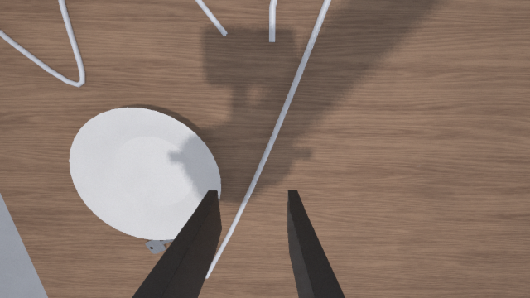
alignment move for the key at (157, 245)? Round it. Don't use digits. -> left by five inches, then down by six inches
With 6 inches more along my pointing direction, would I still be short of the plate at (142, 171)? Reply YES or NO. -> NO
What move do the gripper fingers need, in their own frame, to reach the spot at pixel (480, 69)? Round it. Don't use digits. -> right by seven inches, then up by two inches, then forward by five inches
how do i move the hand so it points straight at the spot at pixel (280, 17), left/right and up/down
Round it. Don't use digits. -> right by one inch, then up by four inches
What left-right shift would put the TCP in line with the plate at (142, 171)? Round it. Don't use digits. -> left by five inches
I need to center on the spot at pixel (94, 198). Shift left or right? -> left
